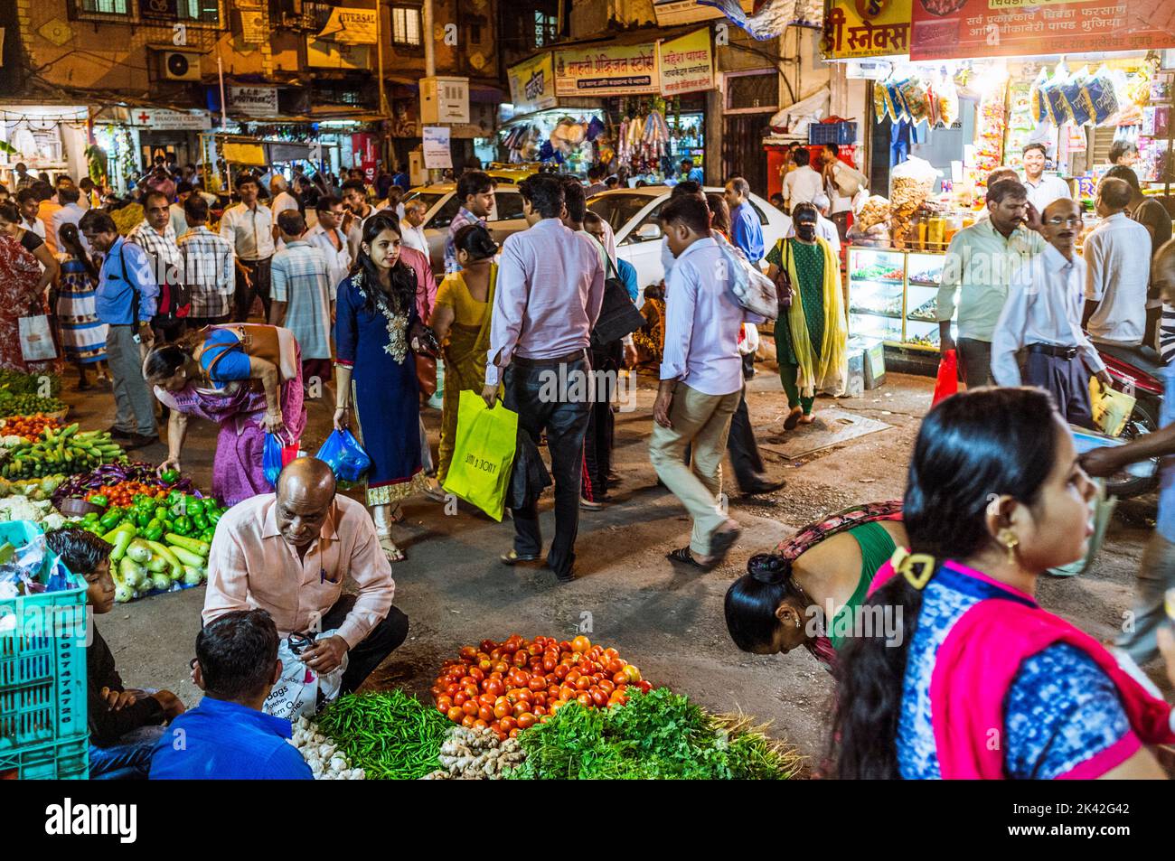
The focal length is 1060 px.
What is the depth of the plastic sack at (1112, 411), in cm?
654.3
